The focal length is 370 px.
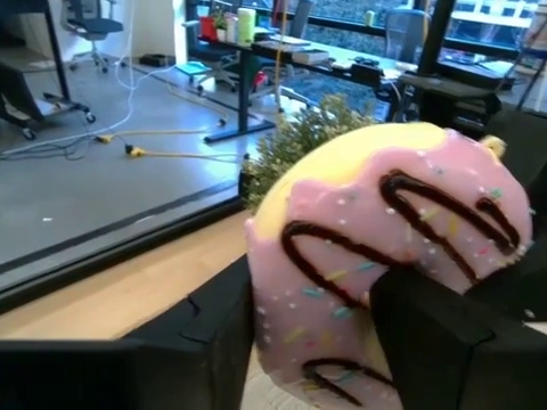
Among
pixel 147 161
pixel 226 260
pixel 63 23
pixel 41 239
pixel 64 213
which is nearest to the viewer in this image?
pixel 226 260

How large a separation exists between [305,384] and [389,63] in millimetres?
2438

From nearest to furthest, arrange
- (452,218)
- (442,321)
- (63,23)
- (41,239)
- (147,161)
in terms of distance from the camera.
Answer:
(442,321) < (452,218) < (41,239) < (147,161) < (63,23)

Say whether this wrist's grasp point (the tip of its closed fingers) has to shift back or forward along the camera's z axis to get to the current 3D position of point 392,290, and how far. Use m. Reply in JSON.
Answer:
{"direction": "back", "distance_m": 0.025}

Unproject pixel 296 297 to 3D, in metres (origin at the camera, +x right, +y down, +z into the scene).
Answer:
(0.006, 0.023, 0.089)

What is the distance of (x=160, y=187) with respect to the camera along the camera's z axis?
2.608 metres

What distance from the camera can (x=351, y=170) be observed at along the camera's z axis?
85 mm

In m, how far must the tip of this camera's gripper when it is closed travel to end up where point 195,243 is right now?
0.435

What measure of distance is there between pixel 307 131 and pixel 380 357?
29.8 centimetres

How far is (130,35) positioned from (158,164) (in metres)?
3.084

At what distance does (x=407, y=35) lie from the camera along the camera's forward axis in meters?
3.066

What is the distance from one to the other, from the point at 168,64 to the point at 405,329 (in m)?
5.880

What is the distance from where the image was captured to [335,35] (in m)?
3.675

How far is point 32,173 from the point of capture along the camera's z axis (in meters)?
2.661

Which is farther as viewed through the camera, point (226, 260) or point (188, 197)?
point (188, 197)

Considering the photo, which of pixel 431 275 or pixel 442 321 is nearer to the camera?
pixel 442 321

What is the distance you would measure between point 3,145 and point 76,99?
1.283 m

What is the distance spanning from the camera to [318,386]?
3.85 inches

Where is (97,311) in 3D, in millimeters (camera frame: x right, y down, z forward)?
(-194, 118, 407)

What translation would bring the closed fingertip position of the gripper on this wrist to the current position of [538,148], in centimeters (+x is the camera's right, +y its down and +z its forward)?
(8.5, -4.1, 2.3)

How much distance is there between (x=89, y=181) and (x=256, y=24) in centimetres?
162.5

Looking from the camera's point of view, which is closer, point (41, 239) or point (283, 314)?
point (283, 314)

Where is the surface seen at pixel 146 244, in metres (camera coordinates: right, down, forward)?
(-0.171, 0.053, 0.498)

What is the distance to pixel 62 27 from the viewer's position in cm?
439.7

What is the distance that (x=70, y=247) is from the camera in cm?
199.3

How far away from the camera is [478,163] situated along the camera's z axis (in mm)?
85

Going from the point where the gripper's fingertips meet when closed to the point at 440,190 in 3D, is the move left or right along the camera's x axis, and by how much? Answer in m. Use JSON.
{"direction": "right", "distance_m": 0.026}
